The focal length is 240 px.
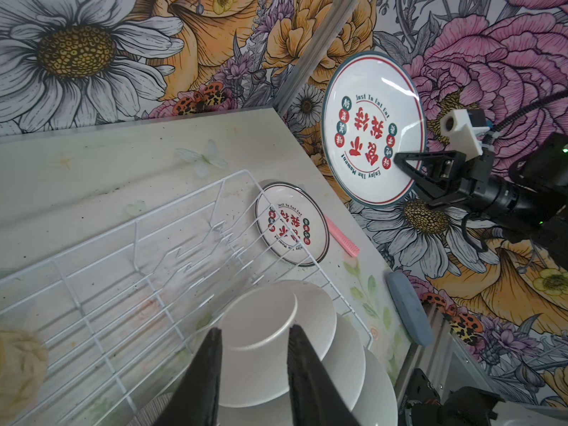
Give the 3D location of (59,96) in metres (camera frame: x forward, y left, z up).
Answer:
(0.346, 0.369, 0.180)

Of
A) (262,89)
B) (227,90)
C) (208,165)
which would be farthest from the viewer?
(262,89)

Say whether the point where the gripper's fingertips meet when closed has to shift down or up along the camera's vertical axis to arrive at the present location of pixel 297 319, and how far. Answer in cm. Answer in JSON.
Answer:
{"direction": "down", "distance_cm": 7.1}

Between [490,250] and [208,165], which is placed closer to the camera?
[208,165]

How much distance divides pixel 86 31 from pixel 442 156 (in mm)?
541

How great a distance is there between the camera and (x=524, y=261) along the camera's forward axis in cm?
58.7

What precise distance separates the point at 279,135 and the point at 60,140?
51.5 centimetres

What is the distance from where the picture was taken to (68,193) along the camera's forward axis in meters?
0.339

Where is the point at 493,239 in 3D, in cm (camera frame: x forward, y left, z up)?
(60.5, -46.8, -5.3)

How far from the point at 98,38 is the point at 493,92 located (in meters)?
0.719

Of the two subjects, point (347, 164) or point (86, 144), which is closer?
point (347, 164)

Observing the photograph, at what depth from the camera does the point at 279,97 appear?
78.5cm

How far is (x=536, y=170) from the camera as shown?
1.167 ft

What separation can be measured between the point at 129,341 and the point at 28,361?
0.361ft

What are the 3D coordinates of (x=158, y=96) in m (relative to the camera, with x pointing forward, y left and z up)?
(0.476, 0.270, 0.234)

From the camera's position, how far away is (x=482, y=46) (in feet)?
1.664

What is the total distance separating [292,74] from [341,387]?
0.730 meters

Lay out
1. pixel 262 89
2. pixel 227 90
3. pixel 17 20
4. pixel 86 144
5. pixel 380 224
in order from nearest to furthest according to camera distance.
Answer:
pixel 17 20, pixel 86 144, pixel 227 90, pixel 262 89, pixel 380 224

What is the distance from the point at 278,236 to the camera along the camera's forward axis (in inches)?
20.76

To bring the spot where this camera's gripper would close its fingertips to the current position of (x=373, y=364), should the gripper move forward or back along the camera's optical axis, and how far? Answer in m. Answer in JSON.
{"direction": "forward", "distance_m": 0.221}

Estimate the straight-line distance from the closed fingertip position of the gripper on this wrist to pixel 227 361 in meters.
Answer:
0.211

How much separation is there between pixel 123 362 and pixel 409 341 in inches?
23.55

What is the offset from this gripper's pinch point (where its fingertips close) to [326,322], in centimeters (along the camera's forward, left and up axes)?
(19.8, -6.0, -7.2)

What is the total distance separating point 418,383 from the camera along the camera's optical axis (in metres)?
0.554

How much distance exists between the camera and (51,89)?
33.1cm

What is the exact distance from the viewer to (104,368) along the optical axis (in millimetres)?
282

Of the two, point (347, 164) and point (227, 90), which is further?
point (227, 90)
